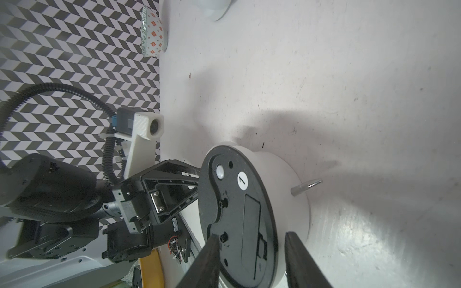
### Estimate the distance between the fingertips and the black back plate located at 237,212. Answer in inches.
about 0.7 in

